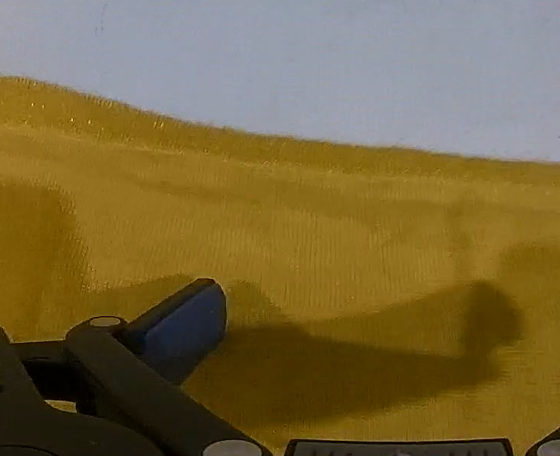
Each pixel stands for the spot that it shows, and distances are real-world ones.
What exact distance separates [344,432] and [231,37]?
147mm

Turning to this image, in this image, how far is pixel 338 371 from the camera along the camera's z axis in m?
0.148

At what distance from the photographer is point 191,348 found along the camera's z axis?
12.1cm

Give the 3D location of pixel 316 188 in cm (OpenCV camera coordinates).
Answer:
(1.2, -1.3, 17.8)

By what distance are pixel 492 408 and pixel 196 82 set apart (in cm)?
14.5

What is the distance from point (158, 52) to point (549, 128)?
0.501 feet

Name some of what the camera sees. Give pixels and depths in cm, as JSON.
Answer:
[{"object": "mustard-yellow knit garment", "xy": [283, 229], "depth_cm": 16.9}]

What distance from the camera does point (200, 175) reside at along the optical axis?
0.177m

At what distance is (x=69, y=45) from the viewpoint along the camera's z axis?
0.657 feet

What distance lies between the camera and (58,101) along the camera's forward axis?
18.7cm

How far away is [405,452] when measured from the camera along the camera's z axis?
0.066 metres

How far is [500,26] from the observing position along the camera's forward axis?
0.224 metres

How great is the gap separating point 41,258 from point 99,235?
0.020 metres

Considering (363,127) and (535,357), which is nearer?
(535,357)

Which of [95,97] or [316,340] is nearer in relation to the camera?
[316,340]

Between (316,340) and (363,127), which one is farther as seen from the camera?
(363,127)

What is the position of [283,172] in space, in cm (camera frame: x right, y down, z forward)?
(0.1, -1.7, 18.0)

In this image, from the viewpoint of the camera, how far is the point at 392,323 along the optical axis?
0.155 m
